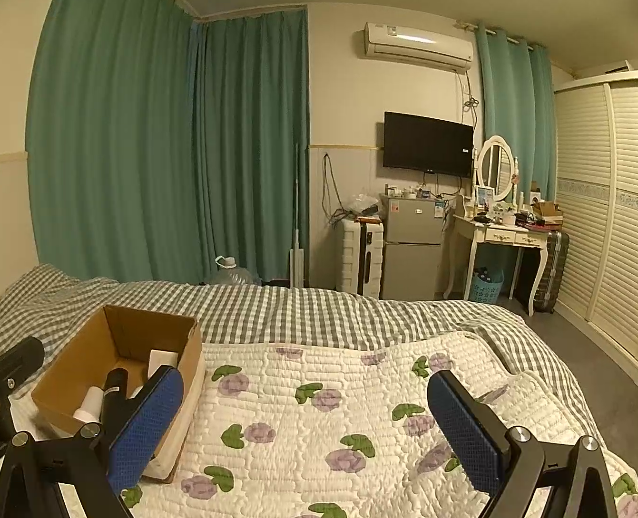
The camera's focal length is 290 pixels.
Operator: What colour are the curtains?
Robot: The curtains are teal green.
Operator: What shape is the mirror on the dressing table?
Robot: The mirror is oval.
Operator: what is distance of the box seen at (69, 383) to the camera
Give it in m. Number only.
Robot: 0.271
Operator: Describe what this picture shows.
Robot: It shows a bedroom with a bed in front holding an open cardboard box, with curtains, a fridge, a wall-mounted TV, a dressing table and a wardrobe behind it.
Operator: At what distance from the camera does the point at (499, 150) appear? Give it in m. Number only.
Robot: 1.929
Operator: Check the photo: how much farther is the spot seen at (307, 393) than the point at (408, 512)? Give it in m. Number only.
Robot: 0.198
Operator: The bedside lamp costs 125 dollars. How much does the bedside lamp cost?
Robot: The bedside lamp costs 125 dollars.
